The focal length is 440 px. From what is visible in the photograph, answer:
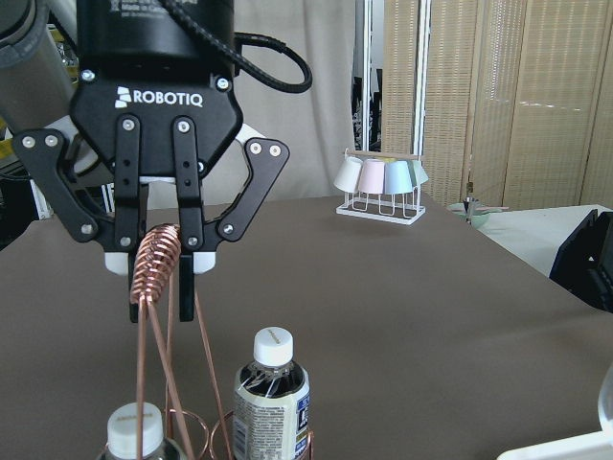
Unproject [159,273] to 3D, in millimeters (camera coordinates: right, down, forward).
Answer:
(-75, 23, 224)

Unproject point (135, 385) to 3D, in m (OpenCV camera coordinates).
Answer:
(-0.242, 0.221, 0.622)

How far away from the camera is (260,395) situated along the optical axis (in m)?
0.34

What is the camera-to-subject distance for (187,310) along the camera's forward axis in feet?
0.86

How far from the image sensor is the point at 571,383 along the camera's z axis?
59.2cm

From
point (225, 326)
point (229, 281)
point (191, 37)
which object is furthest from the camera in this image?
point (229, 281)

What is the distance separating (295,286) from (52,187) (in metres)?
0.67

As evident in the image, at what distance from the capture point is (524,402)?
0.57 metres

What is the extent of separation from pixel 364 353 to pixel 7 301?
0.70 metres

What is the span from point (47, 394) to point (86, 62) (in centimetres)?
55.4

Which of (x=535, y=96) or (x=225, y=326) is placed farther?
(x=535, y=96)

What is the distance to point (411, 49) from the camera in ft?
6.11

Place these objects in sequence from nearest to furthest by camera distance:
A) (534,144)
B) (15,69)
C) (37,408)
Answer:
(15,69)
(37,408)
(534,144)

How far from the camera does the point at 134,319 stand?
9.10 inches

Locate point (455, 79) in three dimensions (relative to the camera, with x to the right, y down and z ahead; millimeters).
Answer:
(600, -608, 1799)

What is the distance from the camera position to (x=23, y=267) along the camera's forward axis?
39.92 inches

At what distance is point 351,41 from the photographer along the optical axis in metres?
1.87

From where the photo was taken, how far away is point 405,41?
1858 mm

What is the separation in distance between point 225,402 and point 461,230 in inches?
30.62

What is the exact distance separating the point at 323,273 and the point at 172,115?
0.72 metres

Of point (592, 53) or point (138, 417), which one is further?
point (592, 53)

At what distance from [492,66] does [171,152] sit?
1.92m

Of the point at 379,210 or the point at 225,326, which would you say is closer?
the point at 225,326
